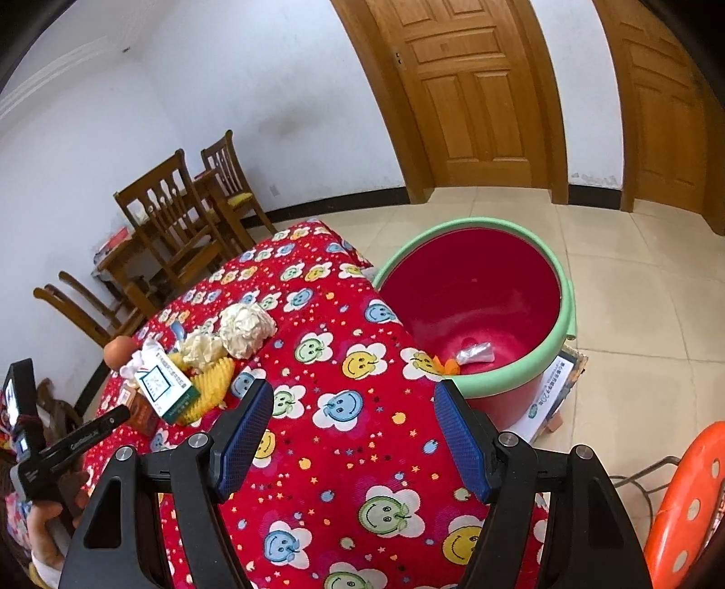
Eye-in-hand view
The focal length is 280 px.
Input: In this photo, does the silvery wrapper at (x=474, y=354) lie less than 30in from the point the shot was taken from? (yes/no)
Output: yes
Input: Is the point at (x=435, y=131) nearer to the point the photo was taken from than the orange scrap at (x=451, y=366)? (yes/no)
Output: no
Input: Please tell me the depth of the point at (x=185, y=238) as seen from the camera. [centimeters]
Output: That's 116.0cm.
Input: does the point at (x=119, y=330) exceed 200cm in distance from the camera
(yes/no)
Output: no
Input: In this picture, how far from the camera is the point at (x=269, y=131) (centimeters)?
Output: About 166.3cm from the camera.
